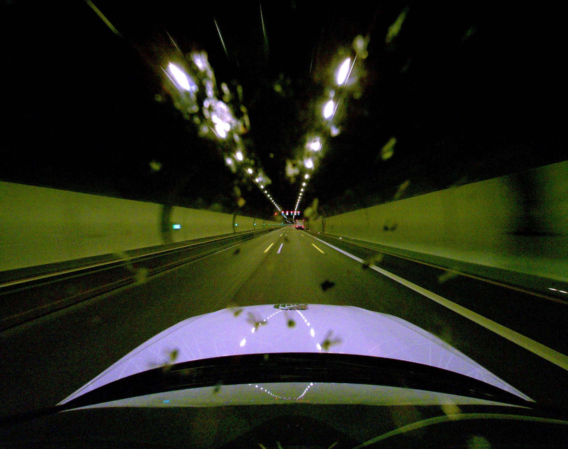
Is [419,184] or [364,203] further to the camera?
[364,203]

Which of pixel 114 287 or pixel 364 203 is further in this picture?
pixel 364 203

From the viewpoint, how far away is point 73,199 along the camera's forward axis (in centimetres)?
946

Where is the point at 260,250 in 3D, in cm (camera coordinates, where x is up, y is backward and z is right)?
(-163, -1264, -165)

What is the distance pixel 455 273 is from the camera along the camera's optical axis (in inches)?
253

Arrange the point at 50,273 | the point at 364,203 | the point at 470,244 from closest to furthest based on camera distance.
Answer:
the point at 50,273
the point at 470,244
the point at 364,203

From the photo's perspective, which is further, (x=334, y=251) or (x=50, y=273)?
(x=334, y=251)

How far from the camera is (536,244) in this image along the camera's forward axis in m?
6.02

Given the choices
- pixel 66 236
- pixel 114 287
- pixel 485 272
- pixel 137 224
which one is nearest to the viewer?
pixel 114 287

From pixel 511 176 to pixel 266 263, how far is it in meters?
8.44

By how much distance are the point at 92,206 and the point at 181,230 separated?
8633 mm

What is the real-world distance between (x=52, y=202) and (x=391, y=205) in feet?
58.0

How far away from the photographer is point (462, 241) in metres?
8.65

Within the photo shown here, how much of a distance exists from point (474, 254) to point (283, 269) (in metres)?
7.17

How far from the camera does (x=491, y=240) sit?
7416 mm

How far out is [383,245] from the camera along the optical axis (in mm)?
14898

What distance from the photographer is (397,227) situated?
14.0 meters

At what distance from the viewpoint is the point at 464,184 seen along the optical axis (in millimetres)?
8290

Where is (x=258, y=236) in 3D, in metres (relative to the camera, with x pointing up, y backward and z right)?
(-1.71, -28.34, -3.94)

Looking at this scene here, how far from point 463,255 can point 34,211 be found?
16752 millimetres

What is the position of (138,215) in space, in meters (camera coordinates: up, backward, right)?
(0.48, -13.57, -9.57)

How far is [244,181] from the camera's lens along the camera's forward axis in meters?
27.0

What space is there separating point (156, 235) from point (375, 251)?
14.8m
